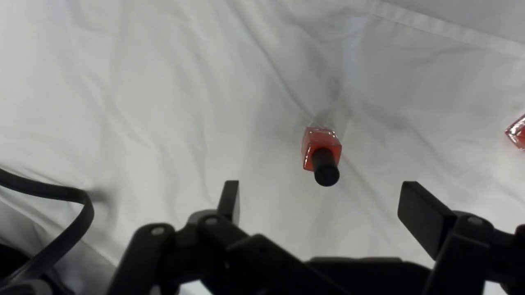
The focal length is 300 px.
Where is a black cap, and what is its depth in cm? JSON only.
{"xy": [323, 161], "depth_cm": 21.3}
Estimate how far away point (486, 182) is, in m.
0.285
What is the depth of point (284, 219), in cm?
30.9
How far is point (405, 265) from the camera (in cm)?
9.5
